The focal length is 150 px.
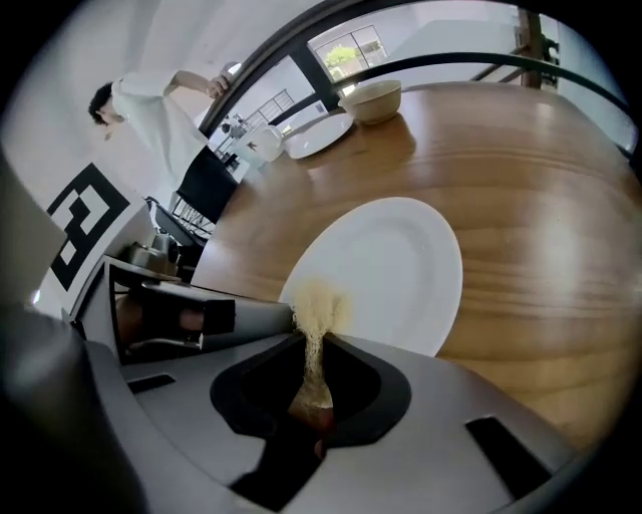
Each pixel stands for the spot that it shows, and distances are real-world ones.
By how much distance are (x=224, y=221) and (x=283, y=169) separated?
0.731 feet

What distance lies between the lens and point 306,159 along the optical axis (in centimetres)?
25.8

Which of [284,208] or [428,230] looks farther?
[284,208]

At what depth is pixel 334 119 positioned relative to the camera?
258 mm

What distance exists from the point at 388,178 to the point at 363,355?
0.534ft

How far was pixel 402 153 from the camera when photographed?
146 millimetres

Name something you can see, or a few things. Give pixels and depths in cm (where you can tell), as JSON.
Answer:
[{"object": "person", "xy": [162, 94]}, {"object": "thin yellowish sponge", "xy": [317, 311], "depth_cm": 10.4}]

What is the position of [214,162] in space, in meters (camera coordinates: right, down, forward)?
(-0.512, -0.462, 0.585)

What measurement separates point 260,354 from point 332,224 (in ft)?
0.401

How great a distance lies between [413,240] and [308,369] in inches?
4.83

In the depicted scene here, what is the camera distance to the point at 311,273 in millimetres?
139

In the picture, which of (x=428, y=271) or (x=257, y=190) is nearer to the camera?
(x=428, y=271)

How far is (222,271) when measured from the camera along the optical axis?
26.4cm

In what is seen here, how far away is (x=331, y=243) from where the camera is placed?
143 mm

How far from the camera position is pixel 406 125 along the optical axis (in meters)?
0.159

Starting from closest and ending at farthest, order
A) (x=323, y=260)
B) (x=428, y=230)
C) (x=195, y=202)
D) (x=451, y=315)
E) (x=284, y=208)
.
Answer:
(x=451, y=315), (x=428, y=230), (x=323, y=260), (x=284, y=208), (x=195, y=202)

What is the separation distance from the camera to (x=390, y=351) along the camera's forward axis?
0.070 m

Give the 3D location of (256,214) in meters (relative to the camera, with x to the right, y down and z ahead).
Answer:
(-0.120, -0.081, 0.273)
